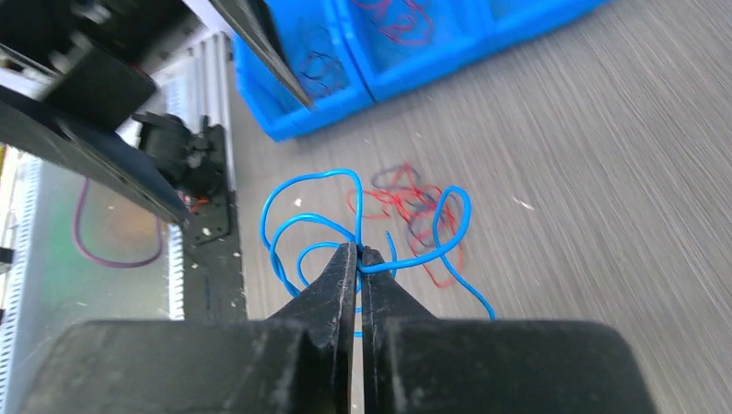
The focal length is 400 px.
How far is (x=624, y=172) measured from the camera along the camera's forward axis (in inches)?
16.42

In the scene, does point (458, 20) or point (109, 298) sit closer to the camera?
point (458, 20)

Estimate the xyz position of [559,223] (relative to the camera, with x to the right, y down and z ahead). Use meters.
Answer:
(0.207, 0.017, 0.424)

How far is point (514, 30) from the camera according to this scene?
0.47 metres

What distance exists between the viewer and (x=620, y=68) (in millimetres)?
455

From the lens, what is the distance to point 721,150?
1.284ft

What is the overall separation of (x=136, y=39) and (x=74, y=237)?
0.65 m

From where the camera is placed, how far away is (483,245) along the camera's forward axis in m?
0.45

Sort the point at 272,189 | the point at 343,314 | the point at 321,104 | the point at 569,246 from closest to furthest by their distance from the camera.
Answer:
the point at 343,314
the point at 569,246
the point at 321,104
the point at 272,189

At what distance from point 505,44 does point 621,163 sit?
0.20 m

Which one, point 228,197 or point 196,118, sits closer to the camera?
point 228,197

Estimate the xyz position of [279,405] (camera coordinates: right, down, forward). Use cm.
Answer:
(-0.8, 1.8, 3.5)

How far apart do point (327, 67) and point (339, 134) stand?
123mm

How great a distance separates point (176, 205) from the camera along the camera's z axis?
21.8 centimetres

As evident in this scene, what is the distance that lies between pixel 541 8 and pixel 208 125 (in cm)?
52.3

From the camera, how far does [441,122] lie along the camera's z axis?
1.694 ft

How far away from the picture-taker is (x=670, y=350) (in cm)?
35.4
